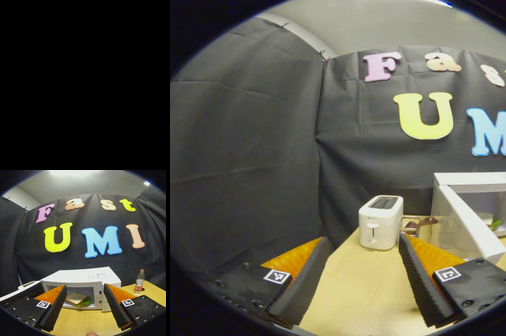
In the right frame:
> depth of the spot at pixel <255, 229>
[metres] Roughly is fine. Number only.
0.54
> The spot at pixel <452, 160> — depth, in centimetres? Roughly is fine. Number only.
62
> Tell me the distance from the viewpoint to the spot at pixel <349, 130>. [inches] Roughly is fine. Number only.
34
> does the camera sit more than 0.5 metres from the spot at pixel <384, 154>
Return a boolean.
true
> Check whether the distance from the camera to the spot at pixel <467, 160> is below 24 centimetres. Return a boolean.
false
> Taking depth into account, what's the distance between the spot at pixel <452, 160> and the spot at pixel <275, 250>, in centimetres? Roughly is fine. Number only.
106
